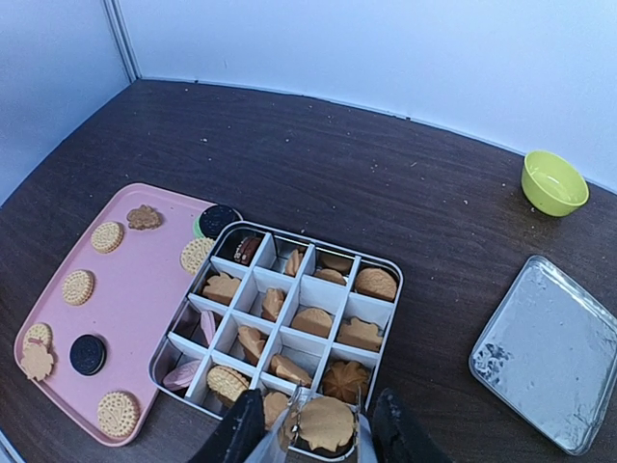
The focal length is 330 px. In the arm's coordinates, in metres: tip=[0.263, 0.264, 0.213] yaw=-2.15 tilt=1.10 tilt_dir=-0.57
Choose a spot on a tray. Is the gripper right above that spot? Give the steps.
Tray: at (183, 344)
Going straight down, the gripper lands at: (324, 432)
Error right in the picture: about -0.118 m
Error up in the picture: about 0.067 m
Picture right, in the arm's axes = (cos(yaw), sin(yaw)) = (cos(-2.15), sin(-2.15)) = (-0.547, -0.837)
Picture up, in the arm's axes = (-sin(yaw), cos(yaw)) = (0.837, -0.547)
Move = error right * picture right + error up * picture up = -0.118 * (-0.547, -0.837) + 0.067 * (0.837, -0.547) = (0.121, 0.062) m
New position = tip + move = (0.263, 0.264) + (0.121, 0.062) = (0.384, 0.326) m
Distance to move = sqrt(0.121^2 + 0.062^2) = 0.136 m
Lined up (within 0.02 m)? 0.136 >= 0.02, so no
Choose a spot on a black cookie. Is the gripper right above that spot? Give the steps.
Black cookie: at (89, 352)
Going straight down, the gripper lands at: (324, 432)
Error right in the picture: about -0.249 m
Error up in the picture: about 0.057 m
Picture right, in the arm's axes = (cos(yaw), sin(yaw)) = (cos(-2.15), sin(-2.15)) = (-0.547, -0.837)
Picture up, in the arm's axes = (-sin(yaw), cos(yaw)) = (0.837, -0.547)
Move = error right * picture right + error up * picture up = -0.249 * (-0.547, -0.837) + 0.057 * (0.837, -0.547) = (0.184, 0.177) m
New position = tip + move = (0.263, 0.264) + (0.184, 0.177) = (0.447, 0.441) m
Distance to move = sqrt(0.184^2 + 0.177^2) = 0.255 m
Lined up (within 0.02 m)? 0.255 >= 0.02, so no
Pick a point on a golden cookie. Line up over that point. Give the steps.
Golden cookie: at (78, 285)
Going straight down, the gripper lands at: (324, 432)
Error right in the picture: about -0.297 m
Error up in the picture: about 0.139 m
Picture right, in the arm's axes = (cos(yaw), sin(yaw)) = (cos(-2.15), sin(-2.15)) = (-0.547, -0.837)
Picture up, in the arm's axes = (-sin(yaw), cos(yaw)) = (0.837, -0.547)
Move = error right * picture right + error up * picture up = -0.297 * (-0.547, -0.837) + 0.139 * (0.837, -0.547) = (0.279, 0.173) m
New position = tip + move = (0.263, 0.264) + (0.279, 0.173) = (0.542, 0.437) m
Distance to move = sqrt(0.279^2 + 0.173^2) = 0.328 m
Lined up before moving (within 0.02 m)? 0.328 >= 0.02, so no
